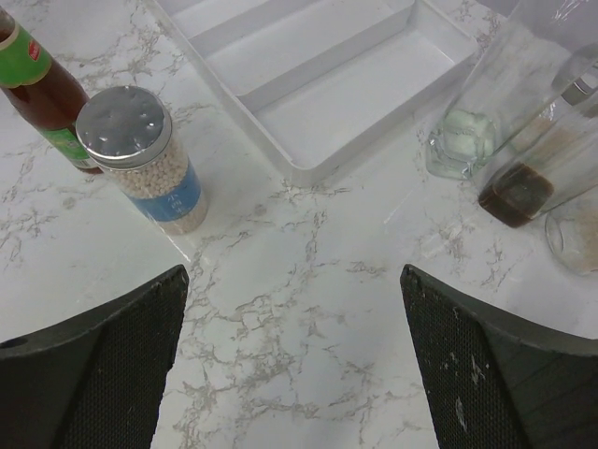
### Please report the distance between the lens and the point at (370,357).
The depth is 33.3 cm.

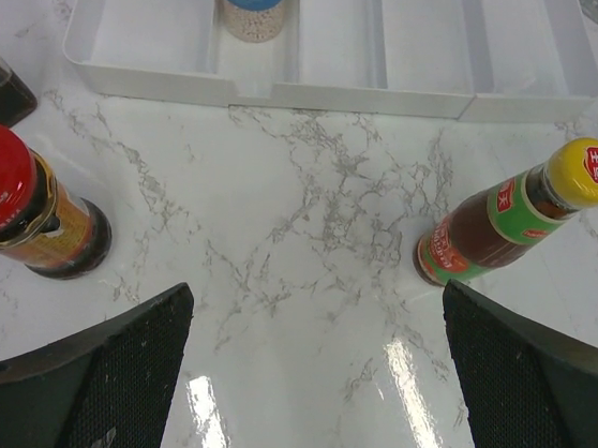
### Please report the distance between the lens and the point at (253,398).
The depth is 32.4 cm.

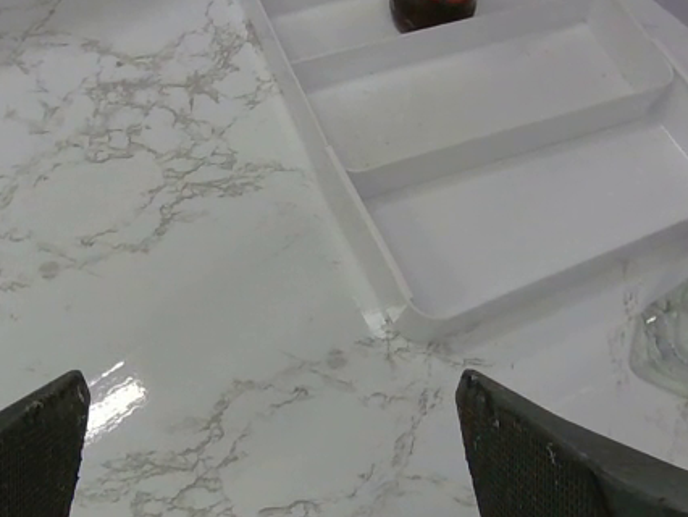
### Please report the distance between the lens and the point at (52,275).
The depth is 39.2 cm.

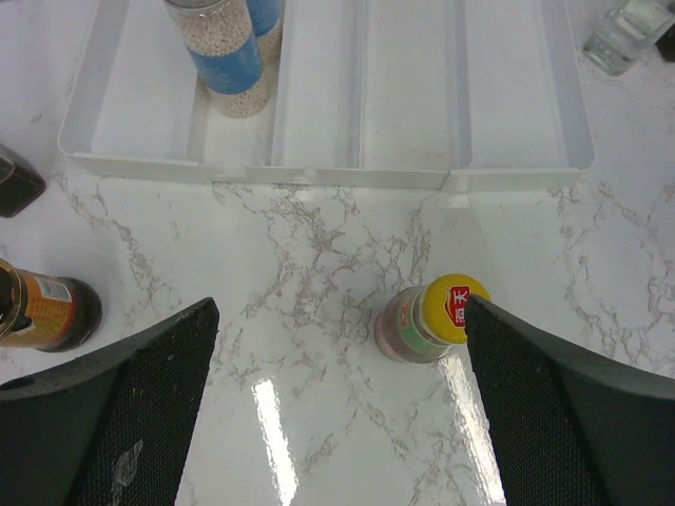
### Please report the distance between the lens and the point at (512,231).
The depth is 39.7 cm.

